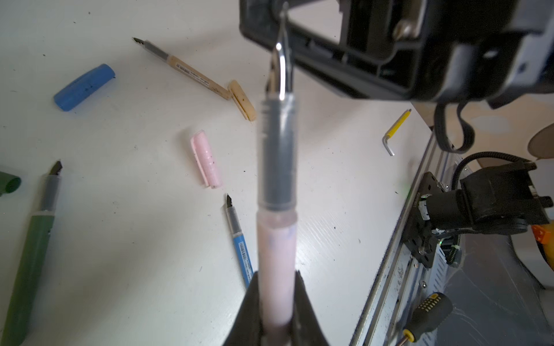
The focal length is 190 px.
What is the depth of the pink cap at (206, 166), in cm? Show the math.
Real size ≈ 6.0 cm
Edges: (195, 133), (213, 188)
Apparent size = √((213 − 195)² + (188 − 133)²) = 58 px
Depth = focal length × real size / apparent size = 190 × 6.0 / 58 = 19.7 cm
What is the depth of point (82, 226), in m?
0.162
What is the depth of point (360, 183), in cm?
33.2
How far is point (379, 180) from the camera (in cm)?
35.8
